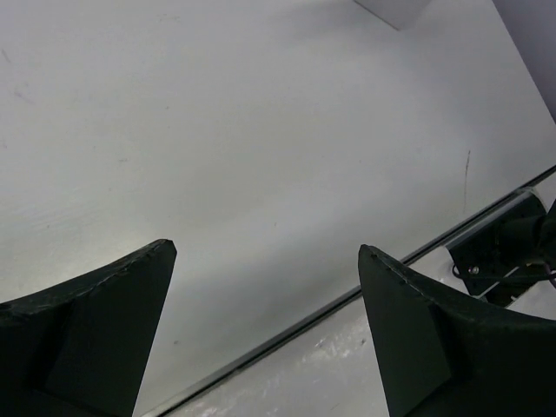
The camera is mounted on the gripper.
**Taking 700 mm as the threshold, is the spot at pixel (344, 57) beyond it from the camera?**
Nope.

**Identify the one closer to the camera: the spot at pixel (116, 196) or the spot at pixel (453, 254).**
The spot at pixel (116, 196).

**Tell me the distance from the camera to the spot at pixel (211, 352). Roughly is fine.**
348 mm.

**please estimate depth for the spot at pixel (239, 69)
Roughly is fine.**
416 mm.

